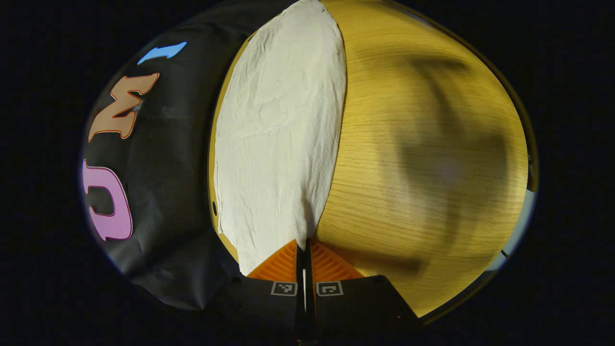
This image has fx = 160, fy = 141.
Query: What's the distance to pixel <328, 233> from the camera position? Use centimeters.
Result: 12
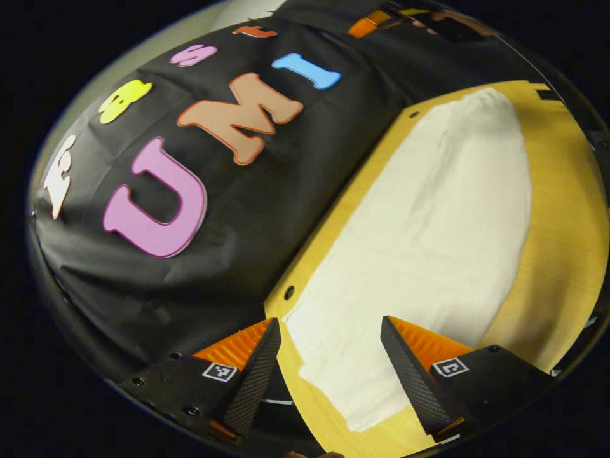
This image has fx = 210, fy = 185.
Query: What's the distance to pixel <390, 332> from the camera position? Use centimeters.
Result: 11
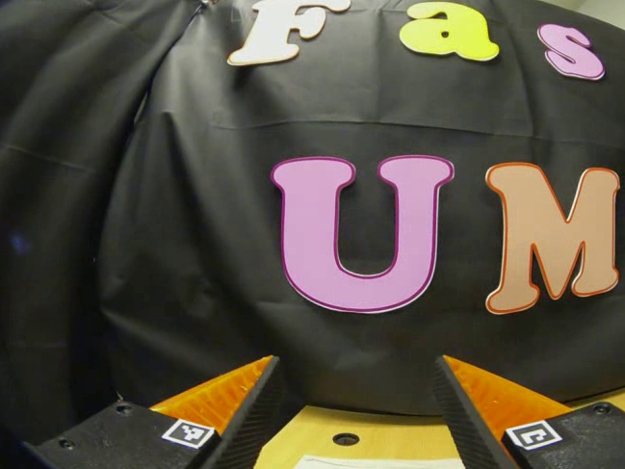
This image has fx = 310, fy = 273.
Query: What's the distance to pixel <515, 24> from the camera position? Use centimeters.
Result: 44
